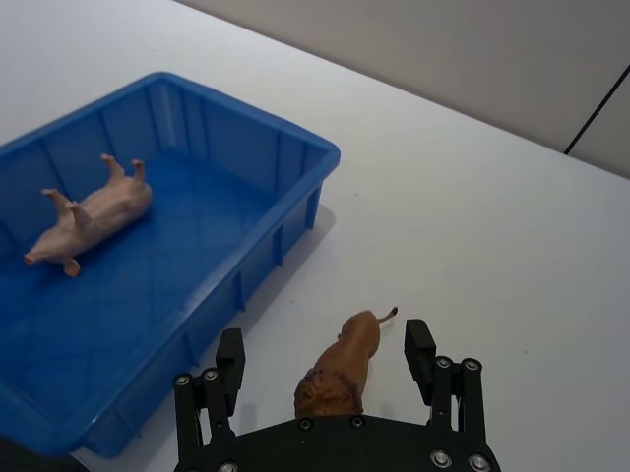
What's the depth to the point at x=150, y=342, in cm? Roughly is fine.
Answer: 17 centimeters
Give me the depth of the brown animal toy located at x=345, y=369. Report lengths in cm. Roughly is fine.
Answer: 19 centimeters
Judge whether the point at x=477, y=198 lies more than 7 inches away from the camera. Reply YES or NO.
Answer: YES
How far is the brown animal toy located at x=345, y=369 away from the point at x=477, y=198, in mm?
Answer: 258 millimeters
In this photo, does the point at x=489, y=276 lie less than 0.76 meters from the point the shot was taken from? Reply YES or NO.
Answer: YES
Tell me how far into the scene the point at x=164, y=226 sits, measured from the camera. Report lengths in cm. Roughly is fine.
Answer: 31 centimeters
